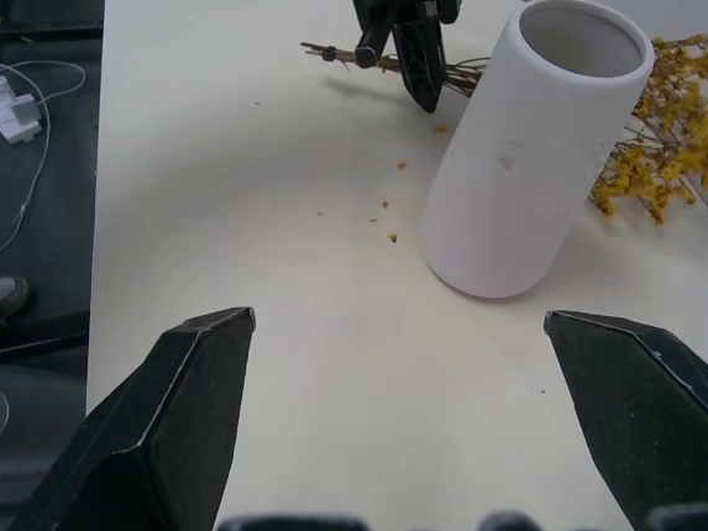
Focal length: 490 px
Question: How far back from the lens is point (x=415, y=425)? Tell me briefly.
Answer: In this image, the depth of point (x=415, y=425) is roughly 9.7 in.

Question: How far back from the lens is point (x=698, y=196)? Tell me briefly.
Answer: In this image, the depth of point (x=698, y=196) is roughly 14.4 in.

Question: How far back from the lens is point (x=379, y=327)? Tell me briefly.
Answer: In this image, the depth of point (x=379, y=327) is roughly 10.8 in.

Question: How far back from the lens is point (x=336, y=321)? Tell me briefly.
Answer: In this image, the depth of point (x=336, y=321) is roughly 10.8 in.

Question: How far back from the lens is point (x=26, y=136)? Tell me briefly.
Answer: In this image, the depth of point (x=26, y=136) is roughly 48.8 in.

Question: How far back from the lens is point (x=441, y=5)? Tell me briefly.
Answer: In this image, the depth of point (x=441, y=5) is roughly 11.9 in.

